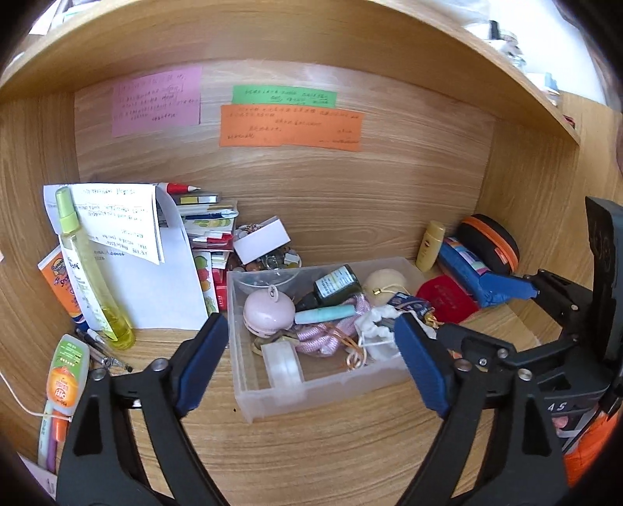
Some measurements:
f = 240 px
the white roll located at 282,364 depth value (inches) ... 8
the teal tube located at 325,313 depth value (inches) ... 11
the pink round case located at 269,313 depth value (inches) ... 10
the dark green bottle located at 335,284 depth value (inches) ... 11
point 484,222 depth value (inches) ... 15
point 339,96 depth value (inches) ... 11
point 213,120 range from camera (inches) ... 11
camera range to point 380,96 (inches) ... 12
